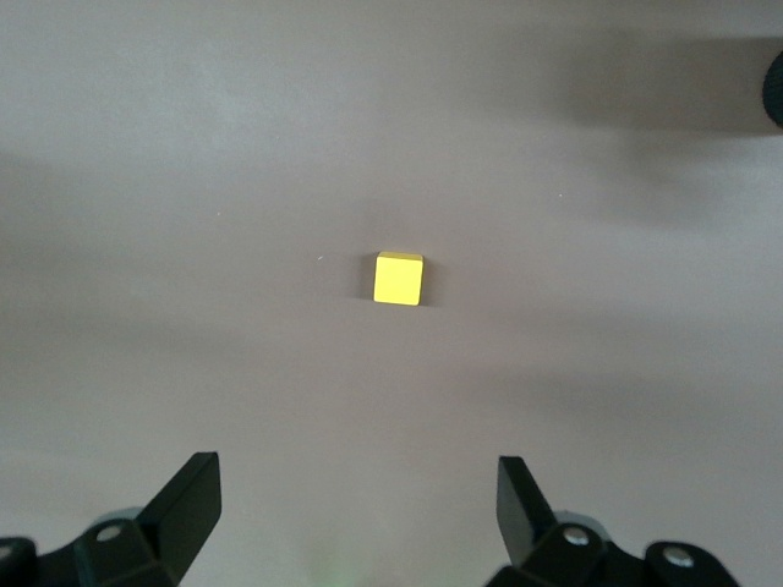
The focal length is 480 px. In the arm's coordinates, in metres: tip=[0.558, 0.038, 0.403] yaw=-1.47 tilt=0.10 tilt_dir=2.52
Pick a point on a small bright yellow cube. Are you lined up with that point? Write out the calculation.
Small bright yellow cube: pixel (398, 269)
Where the gripper would land: (404, 286)
Gap right in the picture ≈ -0.006 m
Gap up in the picture ≈ 0.018 m
Picture right, in the arm's axes = (cos(yaw), sin(yaw)) = (cos(-1.47), sin(-1.47)) = (0.101, -0.995)
Picture up, in the arm's axes = (-sin(yaw), cos(yaw)) = (0.995, 0.101)
Move = gap right * picture right + gap up * picture up = -0.006 * (0.101, -0.995) + 0.018 * (0.995, 0.101) = (0.017, 0.008) m
Goal = tip + move = (0.558, 0.038) + (0.017, 0.008) = (0.575, 0.046) m
Length of the move = sqrt(0.017^2 + 0.008^2) = 0.019 m
Lined up (within 0.02 m)? 0.019 < 0.02, so yes
